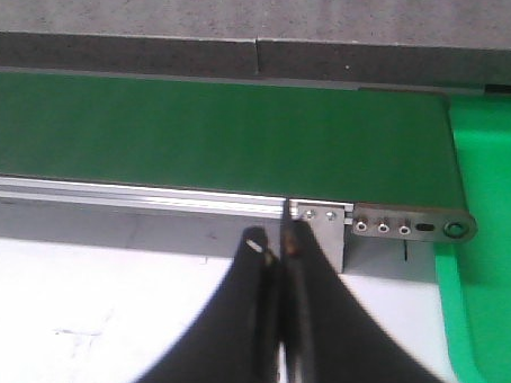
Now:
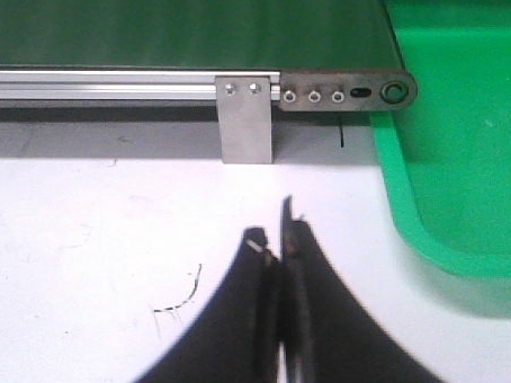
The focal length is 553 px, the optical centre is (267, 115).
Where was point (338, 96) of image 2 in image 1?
[404, 230]
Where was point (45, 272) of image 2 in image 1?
hidden
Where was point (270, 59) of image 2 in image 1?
[344, 191]
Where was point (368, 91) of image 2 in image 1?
[432, 227]
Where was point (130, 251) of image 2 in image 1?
hidden
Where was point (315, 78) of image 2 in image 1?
[384, 212]
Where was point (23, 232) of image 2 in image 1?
[133, 326]
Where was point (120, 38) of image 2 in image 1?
[217, 156]
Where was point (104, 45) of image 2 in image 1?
[204, 163]
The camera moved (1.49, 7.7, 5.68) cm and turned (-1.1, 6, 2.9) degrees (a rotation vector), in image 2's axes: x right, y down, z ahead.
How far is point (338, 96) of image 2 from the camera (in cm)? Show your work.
In image 1: (404, 230)
Lens distortion: small
Corrected for the turn = (404, 230) rotated by (1.1, -6, -2.9) degrees = (349, 211)
Parallax in y = 211 - 96 = 115 px
Pixels from centre = 211 - 115 = 96 px
Depth = (focal length * move down - pixels from centre * move ahead) / parallax = (553 * 7.7 - 96 * 5.68) / 115 = (4258.1 - 545.28) / 115 = 3712.82 / 115 = 32.3 cm
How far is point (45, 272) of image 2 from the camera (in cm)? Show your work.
In image 1: hidden, so can't triangulate
Depth ~ 29.9 cm
